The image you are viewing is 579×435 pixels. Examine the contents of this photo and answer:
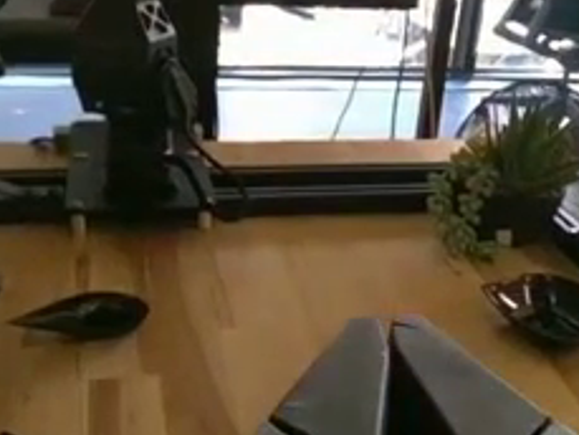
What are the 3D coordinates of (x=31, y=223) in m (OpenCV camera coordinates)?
(-0.219, 0.005, 0.703)

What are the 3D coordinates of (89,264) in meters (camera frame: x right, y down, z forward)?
(-0.157, 0.037, 0.651)

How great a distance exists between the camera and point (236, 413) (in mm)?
504

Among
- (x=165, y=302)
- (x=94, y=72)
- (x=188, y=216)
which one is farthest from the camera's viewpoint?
(x=188, y=216)

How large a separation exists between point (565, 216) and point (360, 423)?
2.310 feet

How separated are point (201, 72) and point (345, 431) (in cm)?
111.2

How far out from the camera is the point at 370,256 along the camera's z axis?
0.696m

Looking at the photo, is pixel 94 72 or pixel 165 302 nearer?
pixel 165 302

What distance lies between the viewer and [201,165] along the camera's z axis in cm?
74.6

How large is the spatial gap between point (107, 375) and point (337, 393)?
473 mm

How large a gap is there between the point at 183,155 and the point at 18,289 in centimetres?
19.8

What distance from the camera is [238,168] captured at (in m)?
0.800

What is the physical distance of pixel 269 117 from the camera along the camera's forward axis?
10.610 ft

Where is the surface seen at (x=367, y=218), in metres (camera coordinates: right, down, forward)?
(0.074, 0.001, 0.761)

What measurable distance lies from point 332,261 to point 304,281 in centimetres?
4.3

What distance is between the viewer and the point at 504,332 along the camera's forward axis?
1.986 feet

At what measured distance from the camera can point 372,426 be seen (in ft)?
0.237

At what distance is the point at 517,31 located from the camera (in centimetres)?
324.4

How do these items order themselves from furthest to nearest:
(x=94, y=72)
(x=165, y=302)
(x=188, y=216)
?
(x=188, y=216)
(x=94, y=72)
(x=165, y=302)

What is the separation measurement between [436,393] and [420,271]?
609 mm

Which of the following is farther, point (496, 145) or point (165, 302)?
point (496, 145)

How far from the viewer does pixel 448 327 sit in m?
0.607
